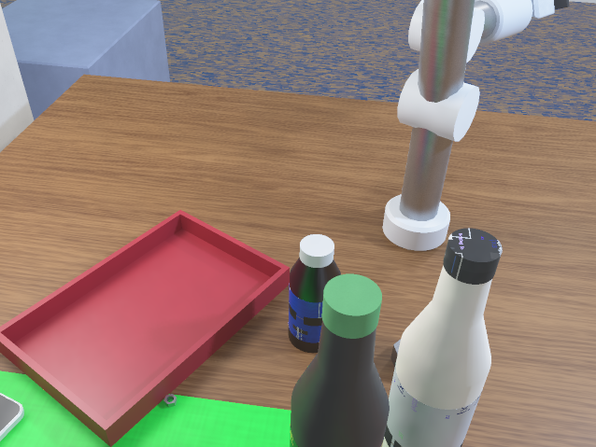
What's the straight distance from the bottle at (x=309, y=290) over to the tray at (x=141, y=321)? Roughly is fine. Don't use digits.
One hundred eighty-five millimetres.
Work out whether the bottle at (x=309, y=290) or the spot at (x=390, y=204) is the more distant one.
The spot at (x=390, y=204).
Estimate the distance that separates the spot at (x=390, y=204) and the spot at (x=432, y=42). Roughly is fine. Don't use digits.
Two hundred sixteen millimetres.
What's the spatial distance between the spot at (x=271, y=285) and the spot at (x=204, y=274)? Roughly is fine. Don't use digits.
Eighty-five millimetres.
How far away from the viewer does the spot at (x=42, y=221) sit? Roughly is fine. Don't use digits.
Seven hundred five millimetres.
Tell me the distance from the viewpoint to the tray at (x=141, y=321). Roughly is fine. Don't use digits.
Five hundred seventy-nine millimetres.
camera to the spot at (x=204, y=274) longer than camera to the spot at (x=432, y=42)? (yes/no)
Yes.
Is it the case that the spot at (x=466, y=377) lies farther from the camera than the spot at (x=134, y=342)? (yes/no)
No.
